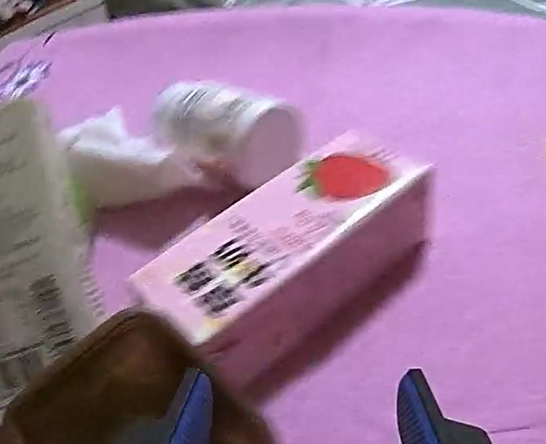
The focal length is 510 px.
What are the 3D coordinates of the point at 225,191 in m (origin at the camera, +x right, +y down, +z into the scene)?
(-0.026, -0.017, 0.273)

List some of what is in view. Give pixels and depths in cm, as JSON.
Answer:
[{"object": "brown plastic tray", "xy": [135, 404], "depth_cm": 15.7}, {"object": "strawberry carton", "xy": [282, 248], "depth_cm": 18.3}]

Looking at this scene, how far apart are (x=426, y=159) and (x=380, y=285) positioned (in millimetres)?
91

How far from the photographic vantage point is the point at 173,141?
277mm

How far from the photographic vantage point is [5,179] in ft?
0.541

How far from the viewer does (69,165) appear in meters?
0.259

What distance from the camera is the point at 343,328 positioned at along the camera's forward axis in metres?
0.200

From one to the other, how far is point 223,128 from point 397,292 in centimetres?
11.8

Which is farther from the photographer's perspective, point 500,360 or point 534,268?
point 534,268

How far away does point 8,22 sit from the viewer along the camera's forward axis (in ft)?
5.379

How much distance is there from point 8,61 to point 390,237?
487 millimetres

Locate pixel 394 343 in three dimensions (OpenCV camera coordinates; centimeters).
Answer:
(4.8, 4.8, 19.0)

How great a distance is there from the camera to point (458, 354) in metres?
0.182

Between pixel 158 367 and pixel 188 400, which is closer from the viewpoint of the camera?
pixel 188 400

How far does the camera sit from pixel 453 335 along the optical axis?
188mm

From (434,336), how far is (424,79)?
19.7cm

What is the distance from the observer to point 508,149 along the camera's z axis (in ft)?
0.861

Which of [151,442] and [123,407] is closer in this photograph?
[151,442]
